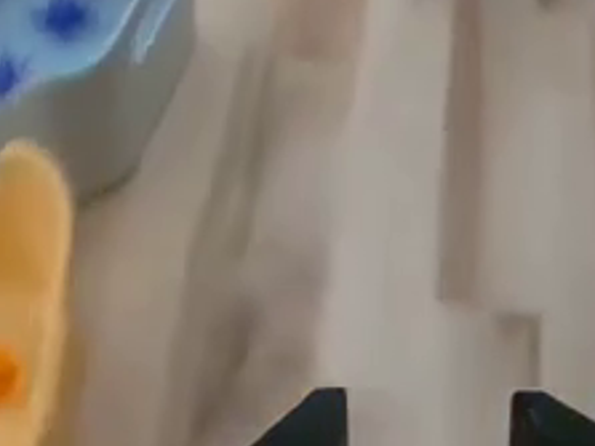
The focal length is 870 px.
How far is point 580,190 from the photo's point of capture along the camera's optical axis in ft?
1.26

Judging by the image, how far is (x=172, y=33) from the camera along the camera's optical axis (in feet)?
1.29

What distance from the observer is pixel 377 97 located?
417mm

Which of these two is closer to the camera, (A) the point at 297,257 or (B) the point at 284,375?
(B) the point at 284,375

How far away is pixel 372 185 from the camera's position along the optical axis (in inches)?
15.16

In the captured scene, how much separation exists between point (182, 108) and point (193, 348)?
0.413 feet

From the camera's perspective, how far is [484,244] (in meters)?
0.37

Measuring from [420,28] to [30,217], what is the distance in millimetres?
228

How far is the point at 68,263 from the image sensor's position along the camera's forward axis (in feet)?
0.88

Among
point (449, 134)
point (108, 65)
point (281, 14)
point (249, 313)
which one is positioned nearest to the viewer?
point (108, 65)

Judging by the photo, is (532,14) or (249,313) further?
(532,14)

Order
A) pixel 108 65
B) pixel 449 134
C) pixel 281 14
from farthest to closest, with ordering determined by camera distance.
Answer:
pixel 281 14 > pixel 449 134 > pixel 108 65

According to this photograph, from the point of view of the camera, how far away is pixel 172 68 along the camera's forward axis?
0.41 meters

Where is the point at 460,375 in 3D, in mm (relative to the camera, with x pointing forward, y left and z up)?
(331, -64, -59)

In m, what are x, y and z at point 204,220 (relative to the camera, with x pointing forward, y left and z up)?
(0.374, 0.039, 0.001)

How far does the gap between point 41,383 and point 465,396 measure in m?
0.16

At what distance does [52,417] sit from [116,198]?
140 mm

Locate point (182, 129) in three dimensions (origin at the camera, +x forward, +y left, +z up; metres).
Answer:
(0.404, 0.051, 0.042)

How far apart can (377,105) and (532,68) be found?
8.3cm

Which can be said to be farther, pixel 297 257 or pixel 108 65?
pixel 297 257

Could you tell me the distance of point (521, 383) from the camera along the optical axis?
0.33 metres

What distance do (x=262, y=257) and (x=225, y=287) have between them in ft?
0.07

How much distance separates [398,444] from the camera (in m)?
0.32
